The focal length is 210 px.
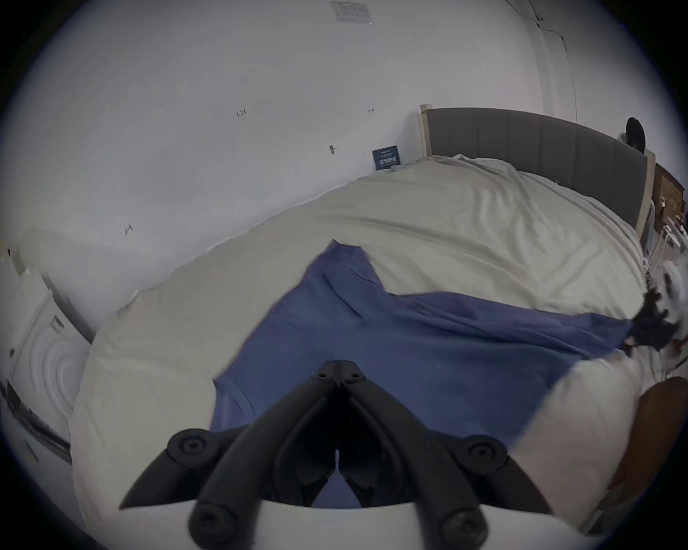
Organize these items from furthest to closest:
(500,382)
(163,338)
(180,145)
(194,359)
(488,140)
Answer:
(488,140)
(180,145)
(163,338)
(194,359)
(500,382)

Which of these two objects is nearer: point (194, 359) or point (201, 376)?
point (201, 376)

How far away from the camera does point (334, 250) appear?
1.522ft

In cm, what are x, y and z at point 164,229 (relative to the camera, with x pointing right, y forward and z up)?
(-74.9, 65.0, 19.1)

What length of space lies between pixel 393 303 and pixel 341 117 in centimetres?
93.0

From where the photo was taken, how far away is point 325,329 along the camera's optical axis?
309 mm

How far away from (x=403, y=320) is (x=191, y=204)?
879mm

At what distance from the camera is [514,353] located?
195 millimetres

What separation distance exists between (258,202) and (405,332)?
81.2cm

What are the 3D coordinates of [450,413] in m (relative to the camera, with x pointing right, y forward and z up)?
(0.115, 0.176, -0.150)

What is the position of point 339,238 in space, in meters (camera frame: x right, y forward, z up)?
(-0.011, 0.513, 0.090)

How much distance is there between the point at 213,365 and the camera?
0.970 ft

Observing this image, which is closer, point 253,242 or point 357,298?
point 357,298

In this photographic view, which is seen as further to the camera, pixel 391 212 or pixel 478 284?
pixel 391 212

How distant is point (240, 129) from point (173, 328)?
0.753 meters

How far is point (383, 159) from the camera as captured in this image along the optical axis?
1.017 metres

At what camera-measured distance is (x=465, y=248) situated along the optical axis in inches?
14.96

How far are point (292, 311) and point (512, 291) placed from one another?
1.250 ft

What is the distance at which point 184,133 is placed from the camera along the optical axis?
1.729 feet

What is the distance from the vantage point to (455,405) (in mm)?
182

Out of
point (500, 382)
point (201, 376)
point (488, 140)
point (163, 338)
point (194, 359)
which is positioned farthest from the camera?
point (488, 140)

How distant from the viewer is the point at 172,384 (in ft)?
0.882

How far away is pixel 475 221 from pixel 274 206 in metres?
0.780
